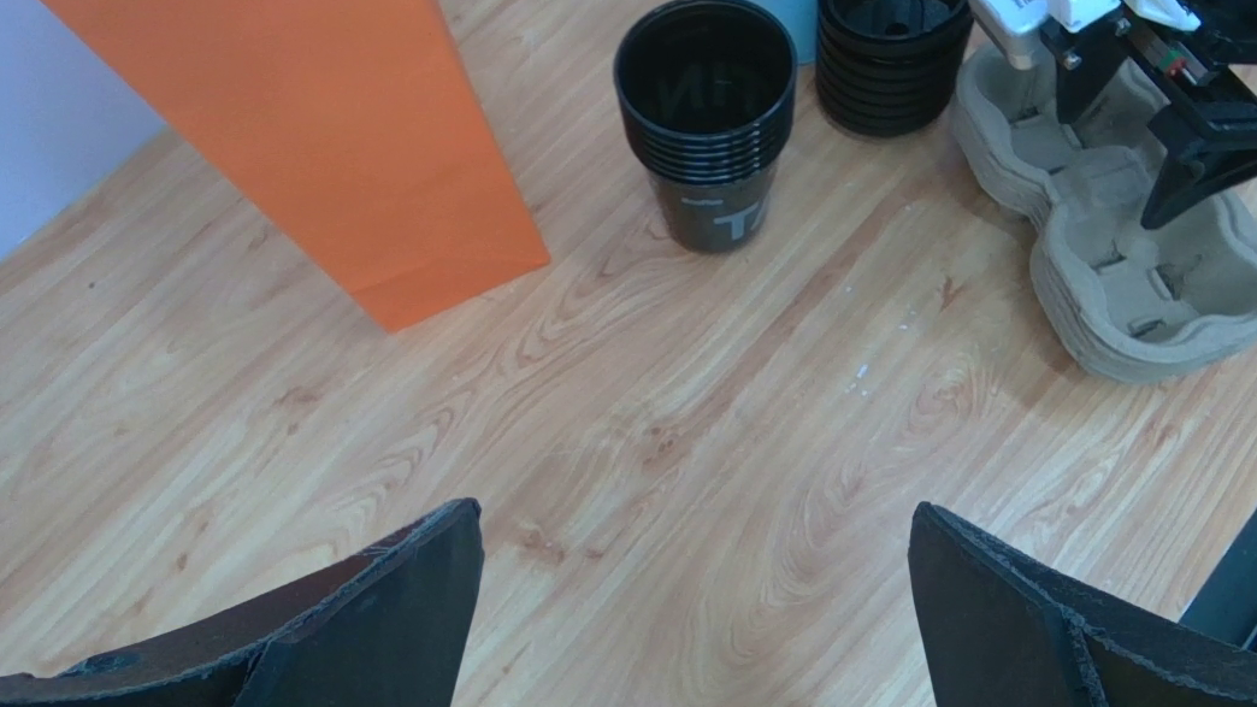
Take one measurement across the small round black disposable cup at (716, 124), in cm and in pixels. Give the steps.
Real size ≈ 8.3 cm
Edges: (624, 124), (791, 124)
Size in pixels = 791 − 624 = 167 px
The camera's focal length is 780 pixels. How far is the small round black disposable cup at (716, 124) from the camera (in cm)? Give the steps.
Distance = focal length × real size ÷ size in pixels = 780 × 8.3 ÷ 167 = 38.8 cm
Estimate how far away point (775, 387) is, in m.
0.460
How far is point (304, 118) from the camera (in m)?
0.329
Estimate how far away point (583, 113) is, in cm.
53.1
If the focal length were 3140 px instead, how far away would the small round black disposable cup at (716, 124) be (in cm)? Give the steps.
Distance = focal length × real size ÷ size in pixels = 3140 × 8.3 ÷ 167 = 156.1 cm
